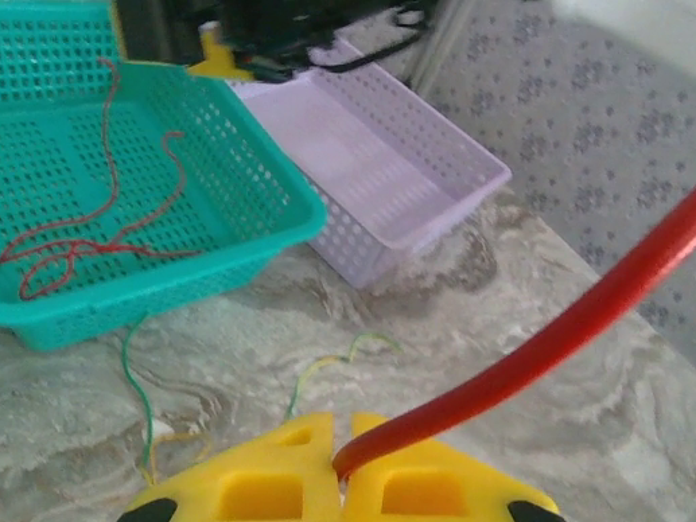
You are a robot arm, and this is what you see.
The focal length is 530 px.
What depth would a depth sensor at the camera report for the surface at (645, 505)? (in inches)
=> Looks like 19 inches.
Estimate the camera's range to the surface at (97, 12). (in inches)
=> Close to 20 inches.
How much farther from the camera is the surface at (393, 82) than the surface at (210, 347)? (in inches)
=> That's about 10 inches.
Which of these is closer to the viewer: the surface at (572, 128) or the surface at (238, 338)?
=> The closer one is the surface at (238, 338).
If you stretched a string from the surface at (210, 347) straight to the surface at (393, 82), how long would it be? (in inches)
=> It comes to 17 inches.
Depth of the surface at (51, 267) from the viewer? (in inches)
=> I'd estimate 17 inches.
